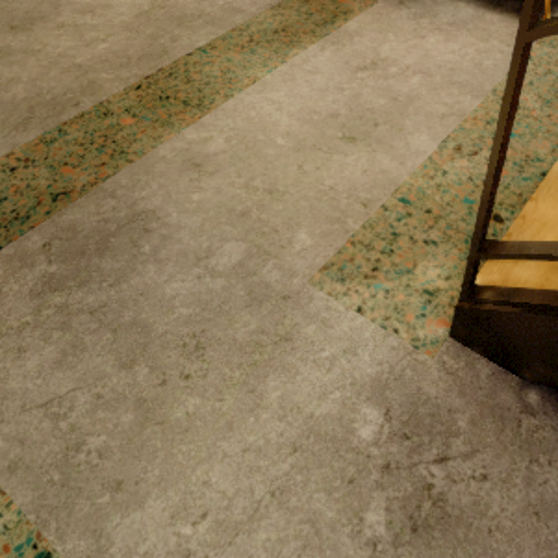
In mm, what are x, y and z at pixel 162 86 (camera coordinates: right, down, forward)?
(-590, -985, 2941)

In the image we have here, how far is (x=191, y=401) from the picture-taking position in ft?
6.15

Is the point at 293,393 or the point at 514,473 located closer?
the point at 514,473

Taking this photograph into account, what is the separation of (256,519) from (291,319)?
1.96 ft

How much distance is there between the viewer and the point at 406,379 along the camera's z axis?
185 centimetres

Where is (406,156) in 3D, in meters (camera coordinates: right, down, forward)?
(0.56, -0.53, 2.48)

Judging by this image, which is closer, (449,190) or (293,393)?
(293,393)

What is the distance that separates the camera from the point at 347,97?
2.79 m

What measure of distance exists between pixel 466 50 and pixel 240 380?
220 cm

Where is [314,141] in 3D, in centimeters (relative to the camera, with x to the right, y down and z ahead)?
(16, -62, 259)

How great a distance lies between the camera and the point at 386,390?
72.4 inches

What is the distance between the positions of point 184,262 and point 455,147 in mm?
1258

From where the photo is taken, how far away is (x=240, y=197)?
2395 millimetres

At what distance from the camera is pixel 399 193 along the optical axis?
2346 mm

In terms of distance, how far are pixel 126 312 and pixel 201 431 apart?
0.51 metres

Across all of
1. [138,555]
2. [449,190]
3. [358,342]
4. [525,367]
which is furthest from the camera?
[449,190]

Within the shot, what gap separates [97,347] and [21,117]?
143 cm

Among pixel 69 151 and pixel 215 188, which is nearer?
pixel 215 188

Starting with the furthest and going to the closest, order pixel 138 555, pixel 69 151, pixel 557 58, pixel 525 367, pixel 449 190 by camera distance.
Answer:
pixel 557 58, pixel 69 151, pixel 449 190, pixel 525 367, pixel 138 555

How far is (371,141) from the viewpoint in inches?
101

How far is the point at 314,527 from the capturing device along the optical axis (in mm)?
1635

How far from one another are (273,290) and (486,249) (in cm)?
77

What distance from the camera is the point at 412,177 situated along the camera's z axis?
94.5 inches
